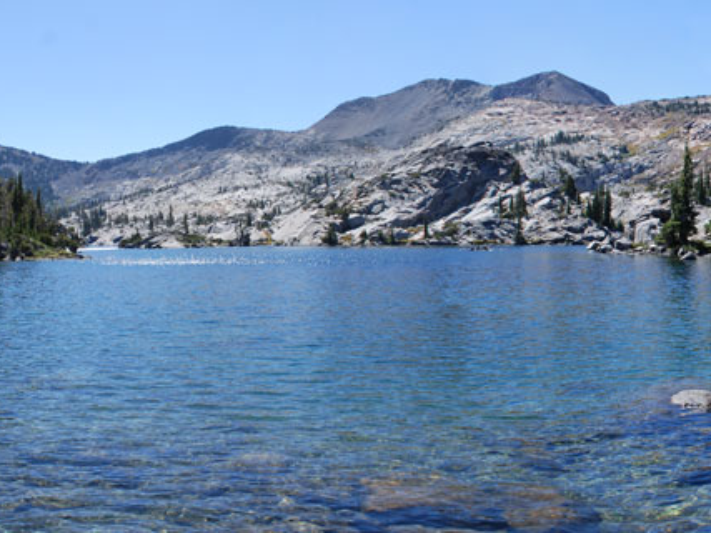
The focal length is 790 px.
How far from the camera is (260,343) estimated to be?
3652cm

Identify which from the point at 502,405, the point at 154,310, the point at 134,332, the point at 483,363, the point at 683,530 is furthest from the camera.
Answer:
the point at 154,310

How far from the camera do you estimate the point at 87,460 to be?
18648 millimetres

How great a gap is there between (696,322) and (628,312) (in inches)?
237

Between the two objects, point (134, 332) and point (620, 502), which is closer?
point (620, 502)

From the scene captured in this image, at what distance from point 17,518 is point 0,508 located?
30.1 inches

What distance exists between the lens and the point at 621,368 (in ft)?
91.3

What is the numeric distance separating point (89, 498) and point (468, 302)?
1642 inches

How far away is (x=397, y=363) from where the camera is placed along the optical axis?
30529 mm

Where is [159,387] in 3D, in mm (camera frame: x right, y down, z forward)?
(-6224, 3941, 27135)

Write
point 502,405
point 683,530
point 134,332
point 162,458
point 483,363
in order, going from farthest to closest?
point 134,332, point 483,363, point 502,405, point 162,458, point 683,530

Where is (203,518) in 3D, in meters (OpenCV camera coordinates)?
(-2.58, 4.45, 14.53)

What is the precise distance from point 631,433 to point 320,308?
3559 centimetres

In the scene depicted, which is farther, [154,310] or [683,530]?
[154,310]

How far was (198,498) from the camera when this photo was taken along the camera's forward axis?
1559 cm

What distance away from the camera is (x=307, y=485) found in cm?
1605

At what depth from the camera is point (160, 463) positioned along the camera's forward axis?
18101mm

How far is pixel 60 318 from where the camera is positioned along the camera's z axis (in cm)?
4942

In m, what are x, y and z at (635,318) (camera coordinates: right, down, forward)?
(15.79, 2.97, 42.63)

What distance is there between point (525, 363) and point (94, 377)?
15.4m

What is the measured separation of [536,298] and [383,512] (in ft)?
147

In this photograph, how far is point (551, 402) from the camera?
22738mm

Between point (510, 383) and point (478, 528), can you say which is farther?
point (510, 383)
